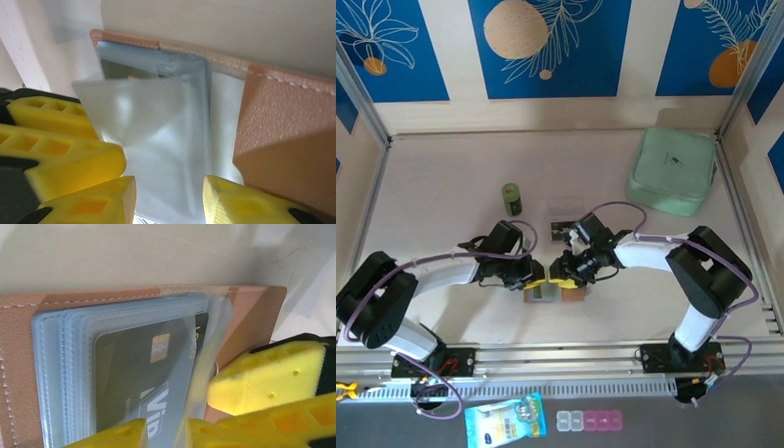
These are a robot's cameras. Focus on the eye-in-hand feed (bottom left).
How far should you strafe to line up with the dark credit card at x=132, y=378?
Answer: 1.3 cm to the left to line up with the dark credit card at x=132, y=378.
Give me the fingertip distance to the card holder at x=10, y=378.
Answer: roughly 5.7 cm
